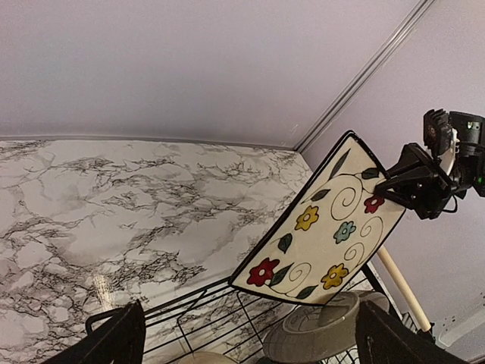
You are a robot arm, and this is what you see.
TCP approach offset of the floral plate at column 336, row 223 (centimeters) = 19
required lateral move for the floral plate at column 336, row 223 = right
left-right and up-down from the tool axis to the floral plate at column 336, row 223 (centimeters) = right: 11 / down: 8
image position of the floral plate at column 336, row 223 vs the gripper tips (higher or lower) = higher
